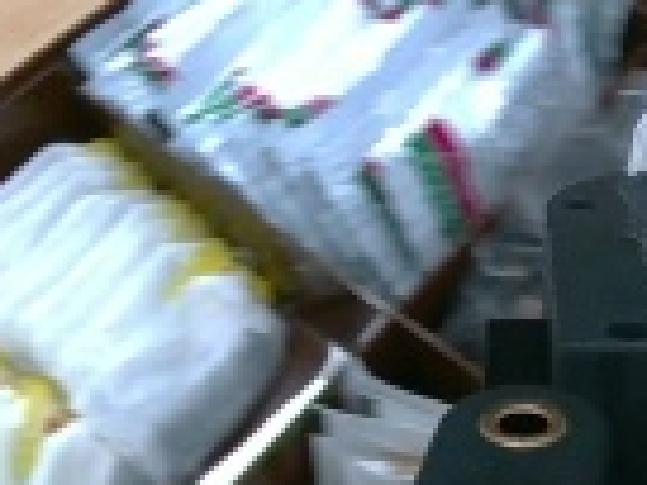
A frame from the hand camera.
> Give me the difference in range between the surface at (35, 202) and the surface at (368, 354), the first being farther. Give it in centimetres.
5.0 cm.
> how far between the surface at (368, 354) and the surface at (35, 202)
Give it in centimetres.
11.0 cm.
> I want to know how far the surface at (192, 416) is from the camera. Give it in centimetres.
28.4 cm.
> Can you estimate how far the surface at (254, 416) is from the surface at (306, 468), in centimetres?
2.8 cm.
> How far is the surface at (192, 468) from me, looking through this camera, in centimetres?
28.2 cm.
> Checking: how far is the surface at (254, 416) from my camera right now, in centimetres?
28.7 cm.
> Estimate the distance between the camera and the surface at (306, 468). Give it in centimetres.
26.6 cm.
